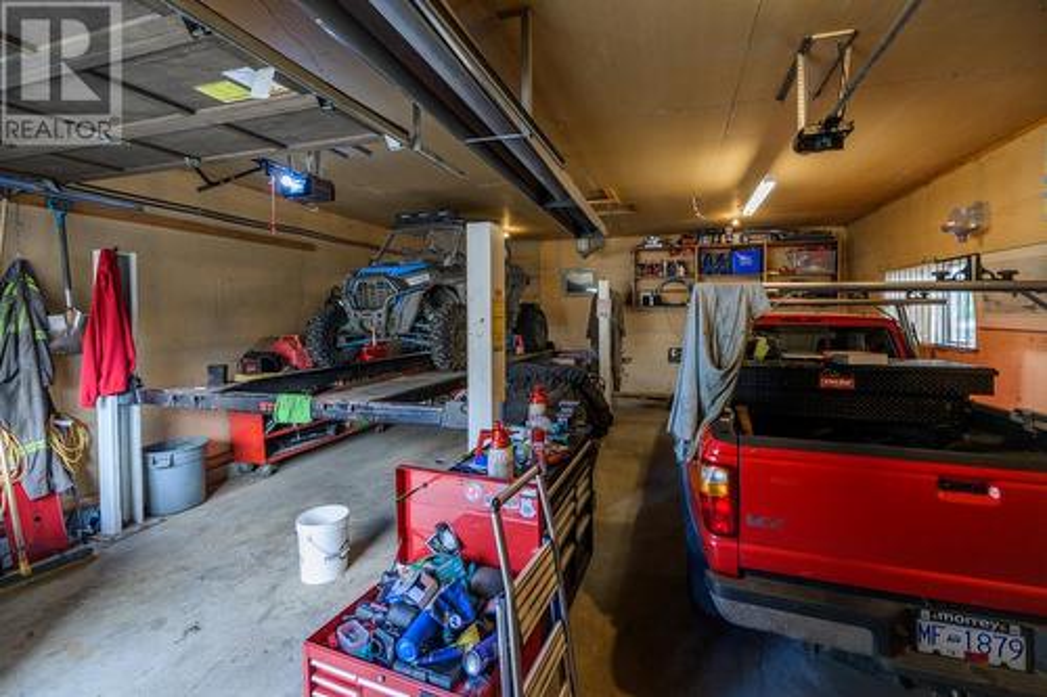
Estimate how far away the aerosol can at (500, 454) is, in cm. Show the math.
Edges: (500, 422), (500, 479)
Physical span: about 26.4 cm
Apparent span = 479 - 422 = 57 px
Focal length: about 470 px
Distance from the camera = focal length * physical span / apparent span = 470 * 26.4 / 57 = 217.7 cm
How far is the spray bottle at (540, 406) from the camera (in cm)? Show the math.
Edges: (539, 385), (539, 429)
Physical span: about 26.9 cm
Apparent span = 429 - 385 = 44 px
Distance from the camera = focal length * physical span / apparent span = 470 * 26.9 / 44 = 287.3 cm
